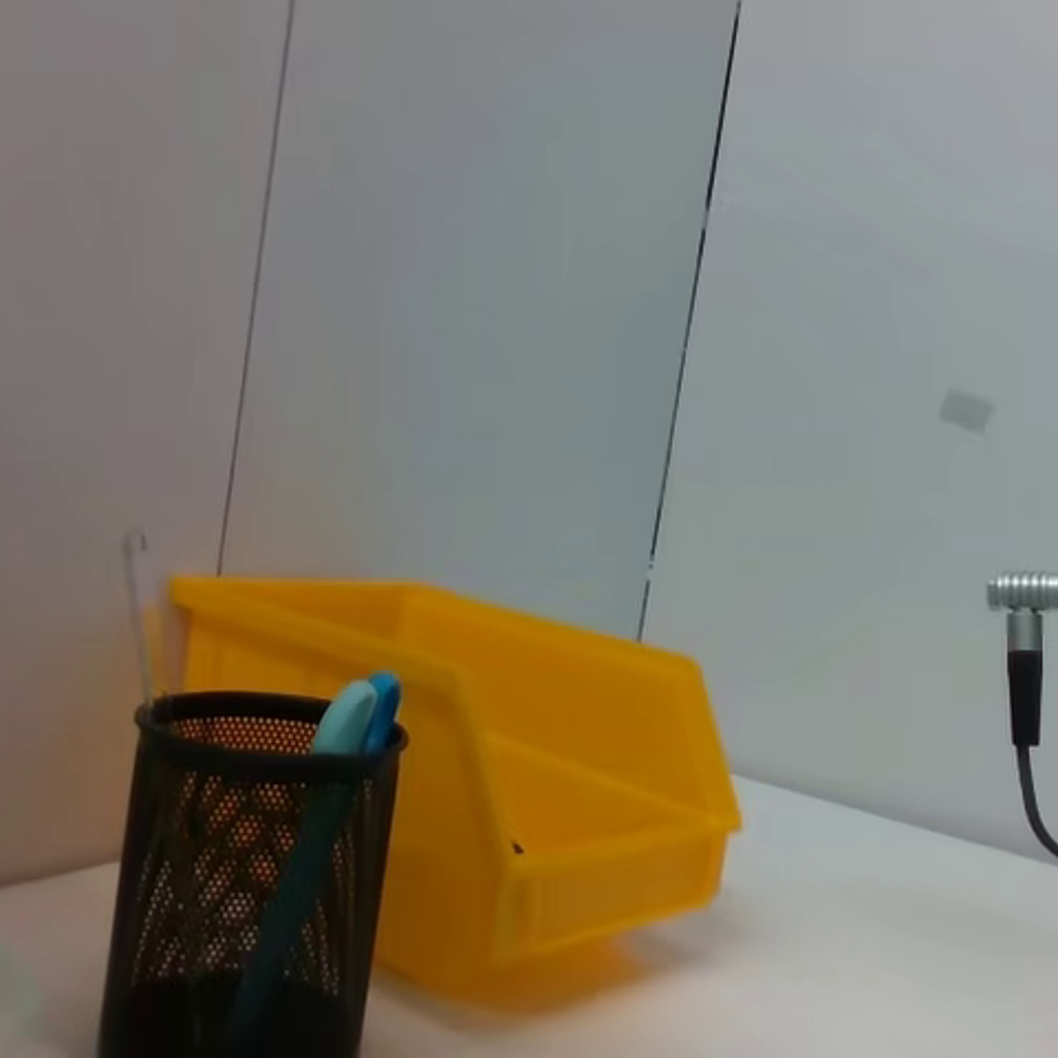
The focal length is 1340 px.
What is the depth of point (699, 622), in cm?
92.6
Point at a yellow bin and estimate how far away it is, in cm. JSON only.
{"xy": [569, 814], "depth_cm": 59.1}
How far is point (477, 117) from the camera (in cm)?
69.9
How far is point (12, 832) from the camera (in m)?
0.531
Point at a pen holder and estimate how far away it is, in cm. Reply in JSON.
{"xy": [228, 776], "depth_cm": 37.8}
